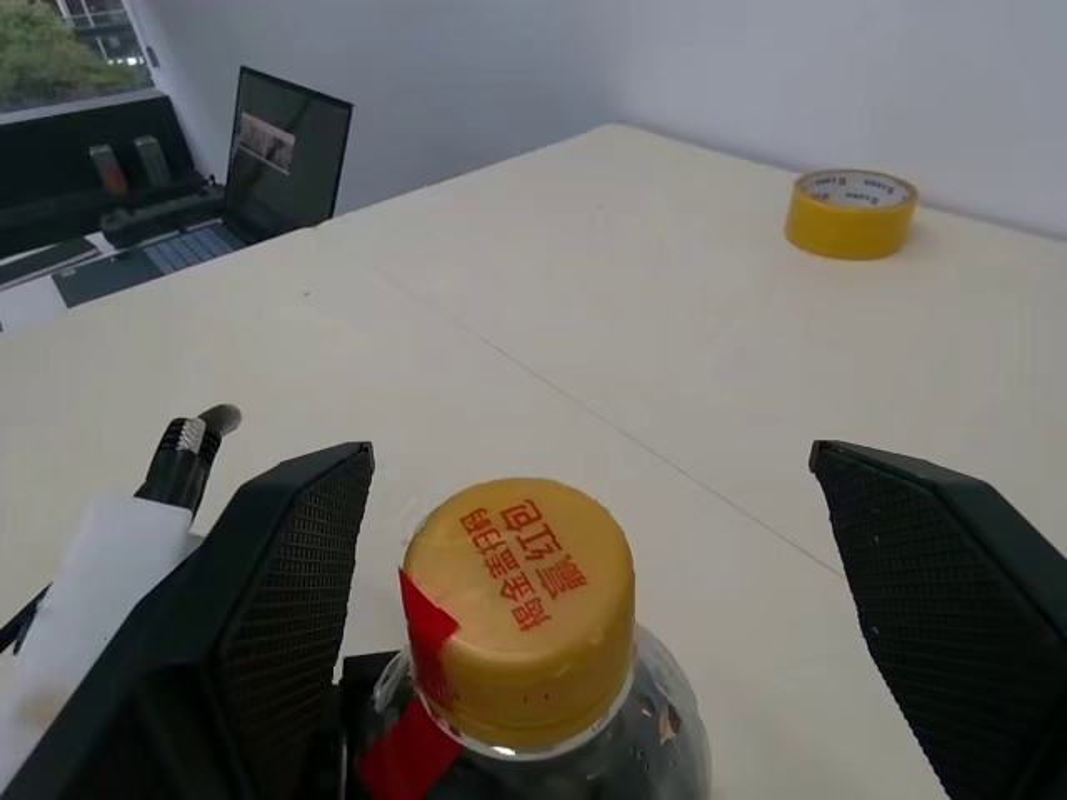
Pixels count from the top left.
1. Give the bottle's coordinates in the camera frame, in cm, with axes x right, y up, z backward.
(0.1, -3.5, -7.7)
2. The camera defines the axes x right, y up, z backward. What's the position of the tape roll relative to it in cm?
(25.0, 13.8, -49.8)
